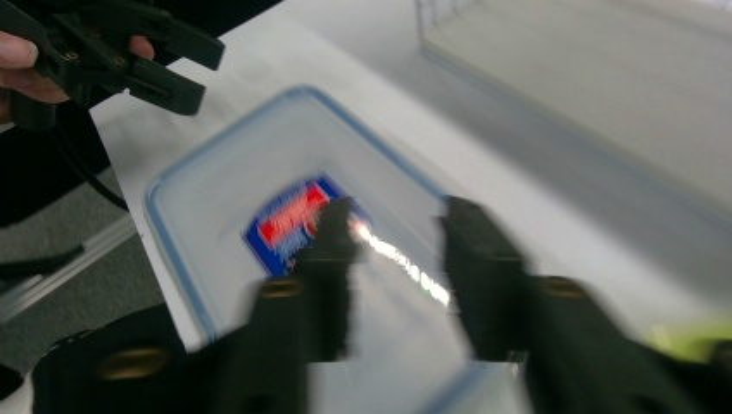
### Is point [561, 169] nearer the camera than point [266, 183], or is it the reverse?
Point [561, 169] and point [266, 183] differ in depth, and the closer of them is point [266, 183].

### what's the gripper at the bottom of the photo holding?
nothing, its jaws look empty

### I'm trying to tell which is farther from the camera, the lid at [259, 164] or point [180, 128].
Seen from the camera, of the lid at [259, 164] and point [180, 128] the further one is point [180, 128].

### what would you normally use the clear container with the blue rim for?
it's normally used for storing things like food.

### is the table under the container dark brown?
no, the table is white

